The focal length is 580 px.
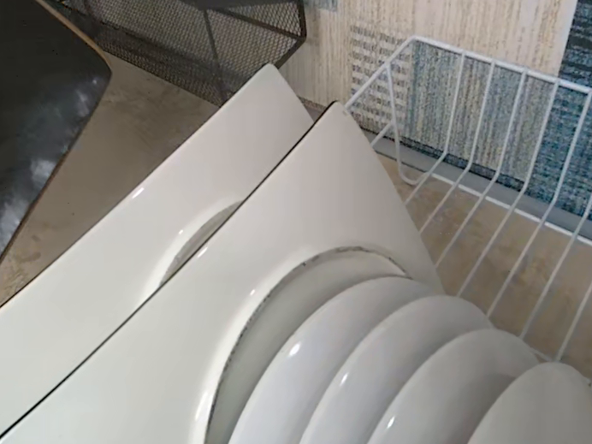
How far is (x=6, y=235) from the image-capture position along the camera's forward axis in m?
0.328

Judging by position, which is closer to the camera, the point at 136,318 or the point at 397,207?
the point at 136,318

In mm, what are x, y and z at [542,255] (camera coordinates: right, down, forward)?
(204, 24, 490)

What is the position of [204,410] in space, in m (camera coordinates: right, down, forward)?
(-0.036, 0.068, 0.230)

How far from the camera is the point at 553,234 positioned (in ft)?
1.654

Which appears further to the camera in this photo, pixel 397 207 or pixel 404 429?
pixel 397 207

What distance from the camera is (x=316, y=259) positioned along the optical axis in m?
0.267

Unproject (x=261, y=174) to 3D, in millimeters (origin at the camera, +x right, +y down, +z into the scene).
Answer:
(-18, -24, 292)

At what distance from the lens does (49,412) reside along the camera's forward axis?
207mm

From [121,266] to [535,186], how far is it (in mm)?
421

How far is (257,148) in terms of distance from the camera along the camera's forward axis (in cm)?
29.5

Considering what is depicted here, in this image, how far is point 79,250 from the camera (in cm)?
24.0

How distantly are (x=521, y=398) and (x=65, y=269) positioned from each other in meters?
0.189

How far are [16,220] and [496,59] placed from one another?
0.372 m

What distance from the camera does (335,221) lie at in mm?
278

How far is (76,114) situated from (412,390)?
238 mm

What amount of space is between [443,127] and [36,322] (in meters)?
0.438

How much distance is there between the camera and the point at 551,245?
49.5 cm

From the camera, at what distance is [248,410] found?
0.775ft

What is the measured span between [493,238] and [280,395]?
0.312m
